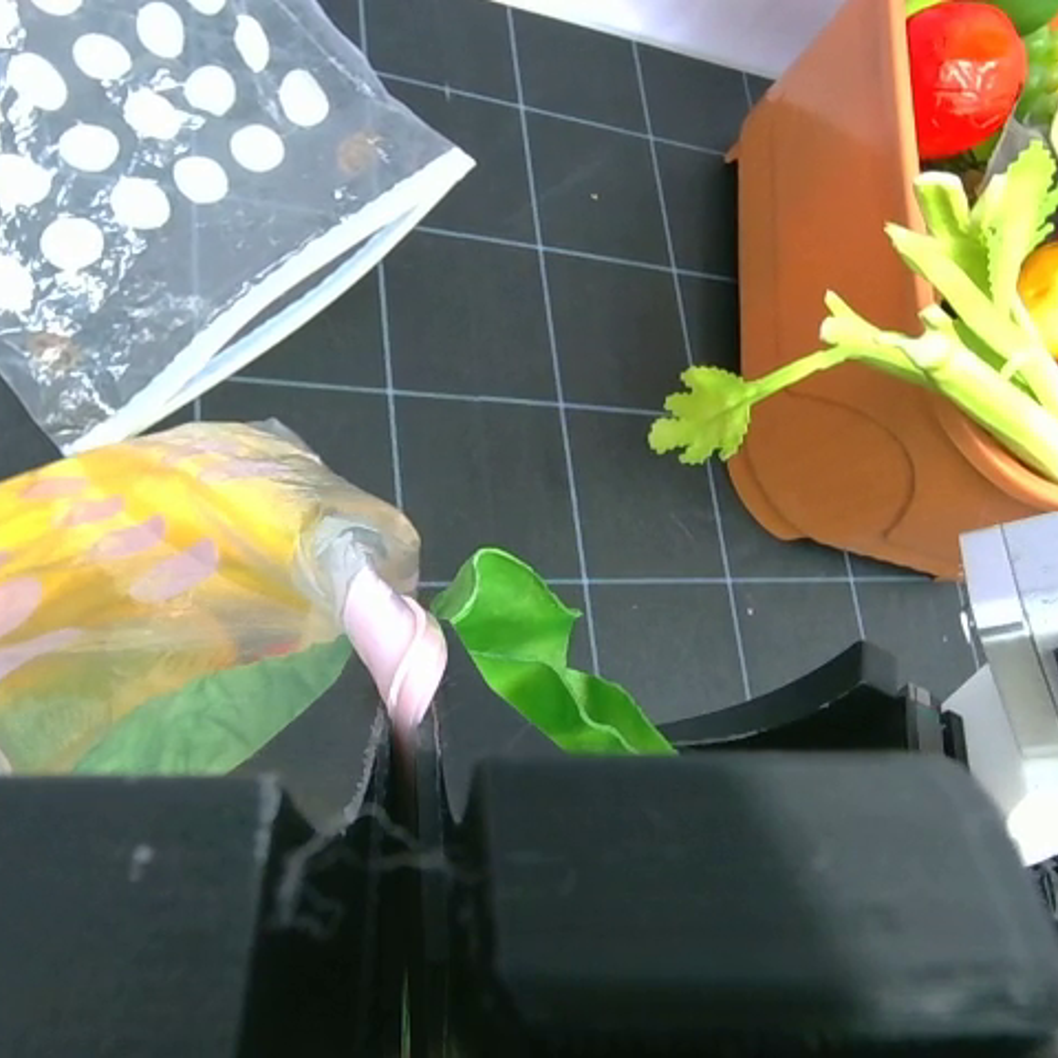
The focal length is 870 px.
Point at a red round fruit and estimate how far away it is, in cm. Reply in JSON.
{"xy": [966, 45], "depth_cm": 45.3}
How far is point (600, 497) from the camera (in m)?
0.510
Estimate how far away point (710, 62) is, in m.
0.661
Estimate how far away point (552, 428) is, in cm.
50.9
